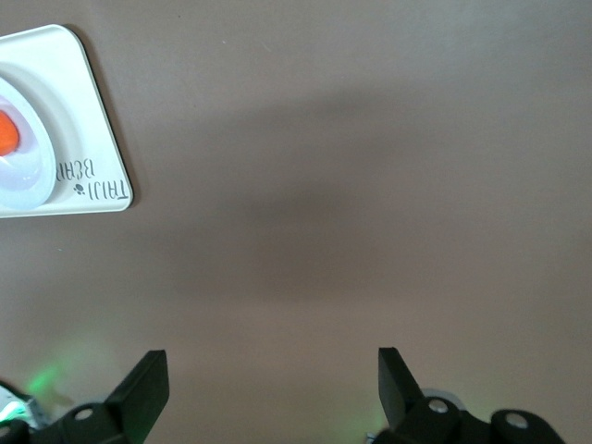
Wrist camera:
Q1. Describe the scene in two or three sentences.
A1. A white tray with dark lettering sits at the left edge of a plain brownish-grey surface, holding a pale round dish with an orange item on it. Two black gripper fingers reach in from the bottom, with a green glow near the left one. The rest of the surface is empty.

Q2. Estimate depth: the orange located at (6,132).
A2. ~54.8 cm

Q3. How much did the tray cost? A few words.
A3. Can't tell from the photo.

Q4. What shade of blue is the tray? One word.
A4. White

